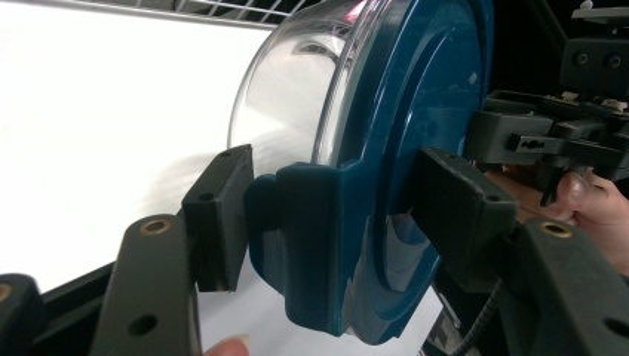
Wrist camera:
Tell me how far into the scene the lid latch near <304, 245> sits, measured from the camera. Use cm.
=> Somewhere near 8.9 cm.
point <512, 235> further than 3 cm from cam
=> Yes.
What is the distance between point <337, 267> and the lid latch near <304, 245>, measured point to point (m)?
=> I'd say 0.011 m.
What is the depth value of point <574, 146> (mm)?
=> Point <574, 146> sits about 149 mm away.
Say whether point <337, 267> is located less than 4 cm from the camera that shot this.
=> No.
